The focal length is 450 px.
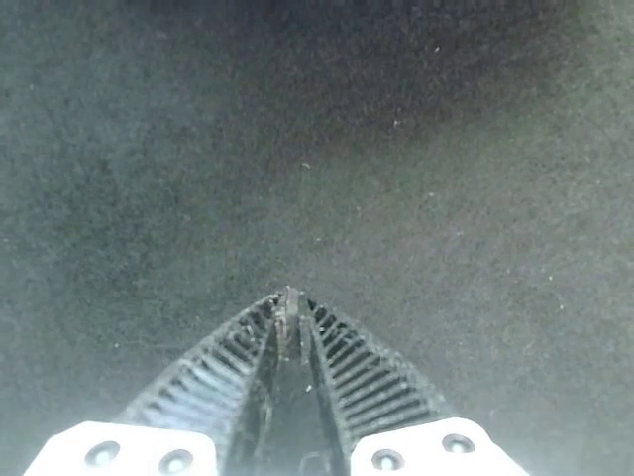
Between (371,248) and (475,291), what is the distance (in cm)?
3.3

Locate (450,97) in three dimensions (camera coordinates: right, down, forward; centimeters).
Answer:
(4.3, -4.2, 14.2)

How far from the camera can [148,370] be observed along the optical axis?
0.14 metres

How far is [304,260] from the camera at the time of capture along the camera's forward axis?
14.2 cm

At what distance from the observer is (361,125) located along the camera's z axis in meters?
0.14

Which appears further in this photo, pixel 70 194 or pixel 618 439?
pixel 70 194

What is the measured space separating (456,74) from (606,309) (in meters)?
0.08

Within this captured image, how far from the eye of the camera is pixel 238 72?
0.15 metres

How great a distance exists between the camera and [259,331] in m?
0.11

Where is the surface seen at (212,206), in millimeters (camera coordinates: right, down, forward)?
(-33, -8, 148)

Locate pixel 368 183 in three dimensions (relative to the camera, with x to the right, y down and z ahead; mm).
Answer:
(18, -15, 142)

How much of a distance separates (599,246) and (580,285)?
0.01 meters

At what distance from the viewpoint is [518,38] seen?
5.55 inches

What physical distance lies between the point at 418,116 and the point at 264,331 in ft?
0.27

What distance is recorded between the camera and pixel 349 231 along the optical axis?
141mm

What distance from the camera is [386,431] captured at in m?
0.08

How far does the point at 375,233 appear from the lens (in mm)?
140

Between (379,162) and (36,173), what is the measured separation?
0.12 metres

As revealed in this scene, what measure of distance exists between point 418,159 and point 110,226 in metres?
0.10
